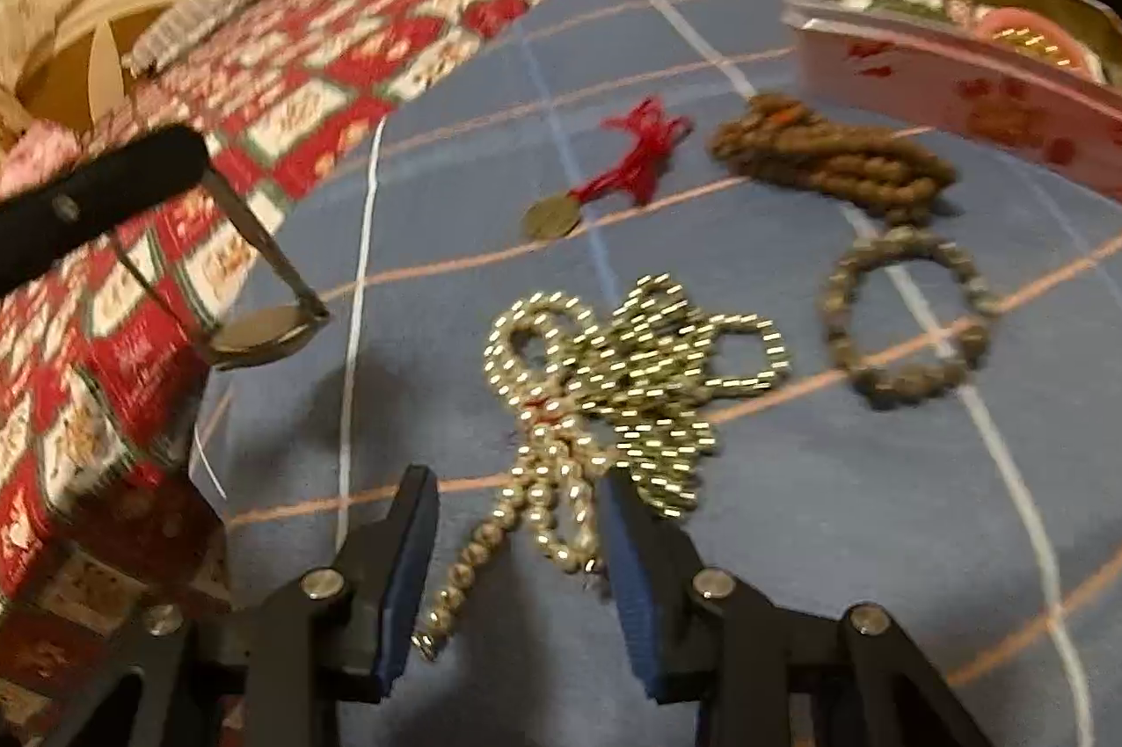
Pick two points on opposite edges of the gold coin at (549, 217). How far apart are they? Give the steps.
True span ≈ 2.2 cm
Edge pixels: (522, 225), (580, 210)
Span in the image = √((580 - 522)² + (225 - 210)²) = 60 px
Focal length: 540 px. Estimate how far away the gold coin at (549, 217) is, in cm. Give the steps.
Distance from the camera = focal length · true span / span in the image = 540 · 2.2 / 60 = 19.8 cm
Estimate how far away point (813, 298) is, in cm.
14.0
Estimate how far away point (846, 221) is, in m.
0.15
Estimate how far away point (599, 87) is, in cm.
23.7
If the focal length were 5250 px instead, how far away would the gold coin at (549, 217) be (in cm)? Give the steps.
Distance from the camera = focal length · true span / span in the image = 5250 · 2.2 / 60 = 192.5 cm
